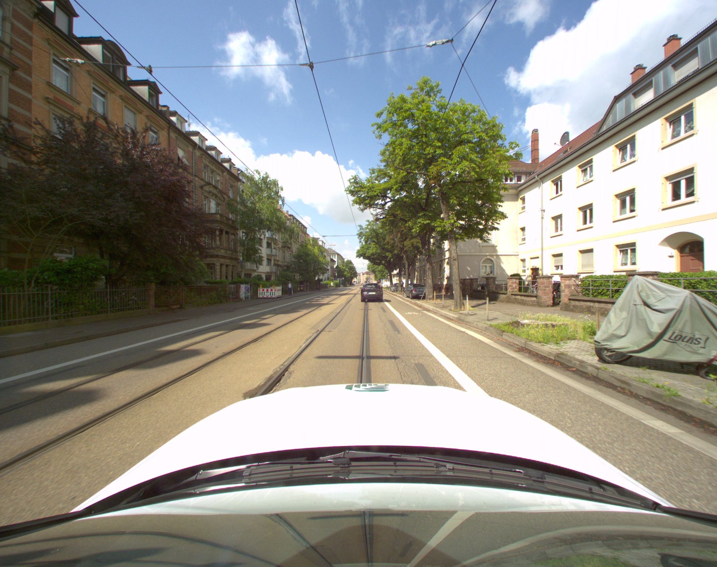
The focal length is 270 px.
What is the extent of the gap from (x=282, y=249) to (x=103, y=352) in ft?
163

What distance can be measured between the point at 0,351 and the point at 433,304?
17.5 m

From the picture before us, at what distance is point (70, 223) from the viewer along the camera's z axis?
33.1ft

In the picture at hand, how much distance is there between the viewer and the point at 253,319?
38.3ft

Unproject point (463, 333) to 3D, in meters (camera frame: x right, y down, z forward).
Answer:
(3.10, 1.57, 8.32)

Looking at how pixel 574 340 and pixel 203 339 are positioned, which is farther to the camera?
pixel 203 339

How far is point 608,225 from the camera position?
652 inches

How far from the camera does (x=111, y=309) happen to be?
44.8 feet

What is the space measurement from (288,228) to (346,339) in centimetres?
2559

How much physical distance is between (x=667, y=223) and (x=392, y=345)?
1646cm

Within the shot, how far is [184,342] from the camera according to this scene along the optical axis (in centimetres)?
722

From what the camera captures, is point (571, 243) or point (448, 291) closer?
point (571, 243)

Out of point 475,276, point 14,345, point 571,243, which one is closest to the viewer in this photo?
point 14,345

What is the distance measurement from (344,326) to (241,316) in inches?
262

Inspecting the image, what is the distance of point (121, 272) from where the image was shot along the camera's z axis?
41.0 feet

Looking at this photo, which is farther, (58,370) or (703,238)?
(703,238)

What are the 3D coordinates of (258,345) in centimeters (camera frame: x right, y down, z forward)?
(-263, 158, 674)

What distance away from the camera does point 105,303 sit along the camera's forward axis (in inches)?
453

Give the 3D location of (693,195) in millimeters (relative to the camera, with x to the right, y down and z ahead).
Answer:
(14967, -3894, 12182)

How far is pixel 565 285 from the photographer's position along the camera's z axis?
1201 cm

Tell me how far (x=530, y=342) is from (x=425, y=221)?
11896mm

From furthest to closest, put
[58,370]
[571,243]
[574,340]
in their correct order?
[571,243] > [574,340] > [58,370]

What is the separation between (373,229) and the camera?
115 feet
